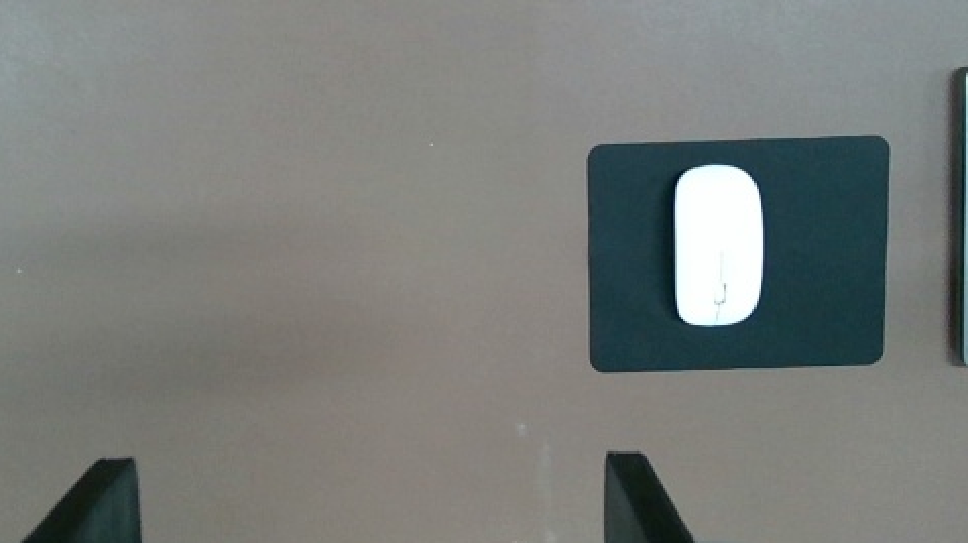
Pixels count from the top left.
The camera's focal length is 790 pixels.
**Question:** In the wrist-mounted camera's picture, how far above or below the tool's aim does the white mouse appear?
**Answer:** up: 0.7 cm

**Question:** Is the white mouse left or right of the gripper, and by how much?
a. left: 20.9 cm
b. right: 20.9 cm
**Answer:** b

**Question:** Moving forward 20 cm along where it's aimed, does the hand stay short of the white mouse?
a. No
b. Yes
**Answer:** b

